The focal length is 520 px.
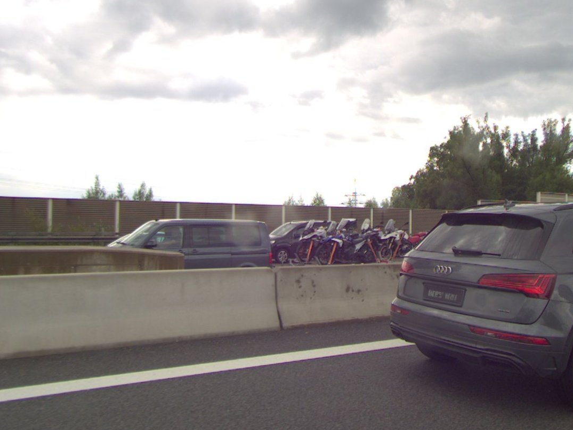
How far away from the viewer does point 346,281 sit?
9.89 feet

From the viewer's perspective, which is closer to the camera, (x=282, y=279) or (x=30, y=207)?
(x=282, y=279)

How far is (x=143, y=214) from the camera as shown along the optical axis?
35495 mm

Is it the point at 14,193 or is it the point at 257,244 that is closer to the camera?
the point at 257,244

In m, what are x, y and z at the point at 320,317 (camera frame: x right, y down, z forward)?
(0.19, 0.55, 2.91)

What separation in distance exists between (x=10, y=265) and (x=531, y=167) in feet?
269

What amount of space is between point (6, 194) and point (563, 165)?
7400 cm

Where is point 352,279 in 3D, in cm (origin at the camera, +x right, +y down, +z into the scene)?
(39, 36, 304)

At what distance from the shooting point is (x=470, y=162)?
7051cm

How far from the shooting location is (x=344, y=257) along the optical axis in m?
3.15

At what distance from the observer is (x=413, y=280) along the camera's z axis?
3292 millimetres

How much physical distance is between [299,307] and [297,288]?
123 millimetres

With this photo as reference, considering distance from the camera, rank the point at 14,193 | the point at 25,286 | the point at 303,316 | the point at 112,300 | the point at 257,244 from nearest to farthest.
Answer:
the point at 303,316 < the point at 25,286 < the point at 112,300 < the point at 257,244 < the point at 14,193

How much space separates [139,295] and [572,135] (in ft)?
272

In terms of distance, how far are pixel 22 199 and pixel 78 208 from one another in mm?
3208

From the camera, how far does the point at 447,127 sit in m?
77.3

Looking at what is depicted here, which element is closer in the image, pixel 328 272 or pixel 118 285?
pixel 328 272

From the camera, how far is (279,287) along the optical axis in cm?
295

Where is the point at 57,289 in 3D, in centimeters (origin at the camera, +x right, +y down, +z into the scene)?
(-247, 78, 577)

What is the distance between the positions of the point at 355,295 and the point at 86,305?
13.0ft

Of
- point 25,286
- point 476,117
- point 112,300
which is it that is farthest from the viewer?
point 476,117

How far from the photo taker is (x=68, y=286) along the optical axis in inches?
230

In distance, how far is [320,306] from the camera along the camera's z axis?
9.56 feet
